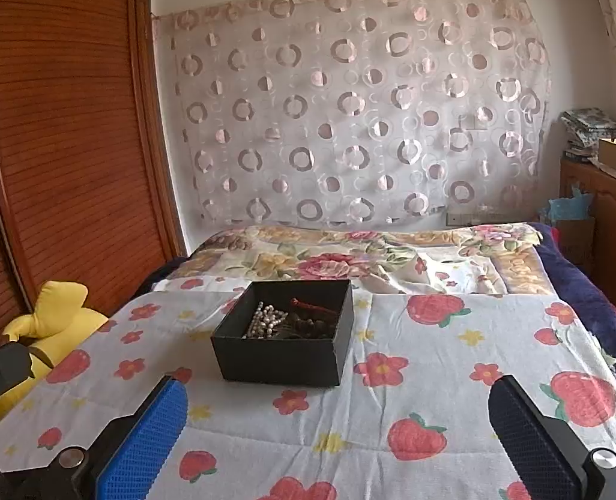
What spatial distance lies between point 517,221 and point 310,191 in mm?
1279

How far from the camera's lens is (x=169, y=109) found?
2187mm

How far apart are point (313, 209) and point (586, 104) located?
6.155ft

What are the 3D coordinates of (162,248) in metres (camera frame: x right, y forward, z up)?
(-0.593, 1.424, 0.012)

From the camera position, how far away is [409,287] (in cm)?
102.9

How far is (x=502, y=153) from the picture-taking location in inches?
73.93

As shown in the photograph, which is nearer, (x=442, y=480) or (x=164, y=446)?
(x=164, y=446)

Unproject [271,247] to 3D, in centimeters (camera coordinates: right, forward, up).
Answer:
(-14.3, 143.1, 1.0)

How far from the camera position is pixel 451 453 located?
0.788ft

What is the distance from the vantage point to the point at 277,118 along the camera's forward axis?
2.104m

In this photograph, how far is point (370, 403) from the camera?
311 mm

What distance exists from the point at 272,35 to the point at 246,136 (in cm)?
65.0

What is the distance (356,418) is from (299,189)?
201.2 cm

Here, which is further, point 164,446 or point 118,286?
point 118,286

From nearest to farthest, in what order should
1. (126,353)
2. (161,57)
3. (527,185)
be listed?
(126,353)
(527,185)
(161,57)

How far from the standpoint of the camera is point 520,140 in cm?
181.9

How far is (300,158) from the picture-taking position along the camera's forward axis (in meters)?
2.166

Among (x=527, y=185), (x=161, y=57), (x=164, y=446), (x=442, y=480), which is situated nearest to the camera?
(x=164, y=446)

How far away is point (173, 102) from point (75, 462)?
97.56 inches

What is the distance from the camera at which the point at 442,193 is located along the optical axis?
2.073 m

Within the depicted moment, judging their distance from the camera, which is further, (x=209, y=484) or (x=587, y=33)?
(x=587, y=33)

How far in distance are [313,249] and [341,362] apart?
1.077 meters

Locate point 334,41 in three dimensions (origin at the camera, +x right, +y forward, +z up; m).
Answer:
(0.126, 1.874, 1.197)
